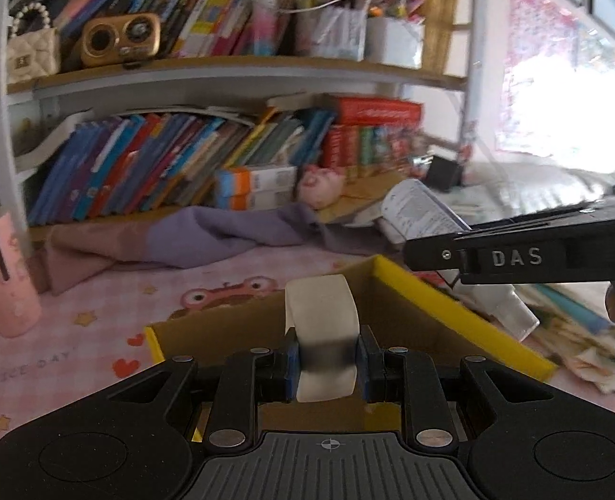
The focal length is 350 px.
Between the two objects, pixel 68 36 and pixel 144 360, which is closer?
pixel 144 360

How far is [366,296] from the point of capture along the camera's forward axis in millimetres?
377

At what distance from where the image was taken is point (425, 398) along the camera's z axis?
0.07 m

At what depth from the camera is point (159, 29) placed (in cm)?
47.8

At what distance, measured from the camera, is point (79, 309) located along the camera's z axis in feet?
1.44

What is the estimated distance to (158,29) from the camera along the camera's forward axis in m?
0.48

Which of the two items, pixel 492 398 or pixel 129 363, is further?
pixel 129 363

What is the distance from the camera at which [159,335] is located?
25.7 cm

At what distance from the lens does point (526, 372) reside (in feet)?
0.75

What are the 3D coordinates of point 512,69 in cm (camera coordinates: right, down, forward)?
(74.3, -67.0, 102.1)

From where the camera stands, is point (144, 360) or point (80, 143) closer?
point (144, 360)

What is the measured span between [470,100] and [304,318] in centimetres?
74.6

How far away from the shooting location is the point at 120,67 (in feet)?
1.52

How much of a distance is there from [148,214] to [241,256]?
8.91 inches

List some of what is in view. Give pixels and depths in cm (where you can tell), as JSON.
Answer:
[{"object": "yellow box", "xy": [454, 306]}, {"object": "bookshelf", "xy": [236, 74], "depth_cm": 60.3}, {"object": "white block", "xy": [321, 325], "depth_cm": 13.1}]

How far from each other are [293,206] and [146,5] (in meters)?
0.49

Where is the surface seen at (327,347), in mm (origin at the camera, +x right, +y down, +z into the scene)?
(7, 36, 128)

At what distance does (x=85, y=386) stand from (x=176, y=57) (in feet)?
1.76
